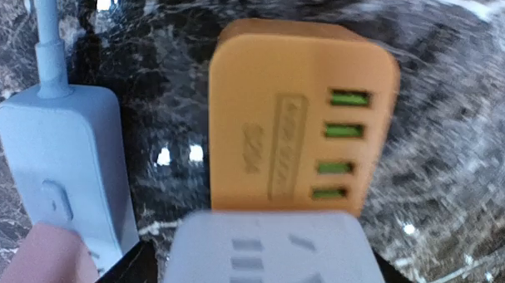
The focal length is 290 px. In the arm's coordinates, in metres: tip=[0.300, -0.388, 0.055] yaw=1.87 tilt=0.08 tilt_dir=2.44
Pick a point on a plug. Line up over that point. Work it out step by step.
Plug: at (269, 258)
Going straight down, the gripper lands at: (248, 202)
Offset right in the picture: about 0.002 m
Offset up in the picture: about 0.028 m (measured parallel to the ground, though from here the point appears below the landing spot)
Picture right, in the arm's axes = (cos(yaw), sin(yaw)) = (cos(1.87), sin(1.87)) = (-0.295, 0.956)
Picture up, in the arm's axes = (-sin(yaw), cos(yaw)) = (-0.956, -0.295)
Move = offset right * picture right + offset up * picture up = 0.002 * (-0.295, 0.956) + 0.028 * (-0.956, -0.295) = (-0.027, -0.006) m
Target = tip + move = (0.300, -0.388) + (-0.027, -0.006) = (0.273, -0.394) m
Distance to move = sqrt((-0.027)^2 + (-0.006)^2) = 0.028 m
Lined up before the move (within 0.02 m)? 0.028 >= 0.02, so no
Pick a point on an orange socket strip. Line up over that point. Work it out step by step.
Orange socket strip: at (302, 92)
Going straight down, the gripper lands at: (248, 202)
Offset right in the picture: about 0.012 m
Offset up in the picture: about 0.063 m
Picture right, in the arm's axes = (cos(yaw), sin(yaw)) = (cos(1.87), sin(1.87)) = (-0.295, 0.956)
Picture up, in the arm's axes = (-sin(yaw), cos(yaw)) = (-0.956, -0.295)
Move = offset right * picture right + offset up * picture up = 0.012 * (-0.295, 0.956) + 0.063 * (-0.956, -0.295) = (-0.064, -0.007) m
Target = tip + move = (0.300, -0.388) + (-0.064, -0.007) = (0.236, -0.395) m
Distance to move = sqrt((-0.064)^2 + (-0.007)^2) = 0.064 m
Lined up before the move (within 0.02 m)? 0.064 >= 0.02, so no
